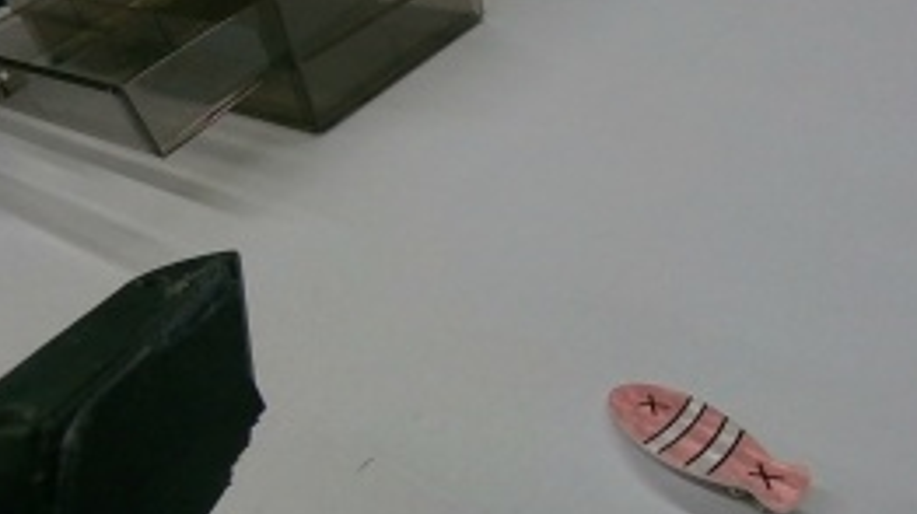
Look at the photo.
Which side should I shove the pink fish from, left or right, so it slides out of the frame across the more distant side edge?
right
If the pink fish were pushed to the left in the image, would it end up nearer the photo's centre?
yes
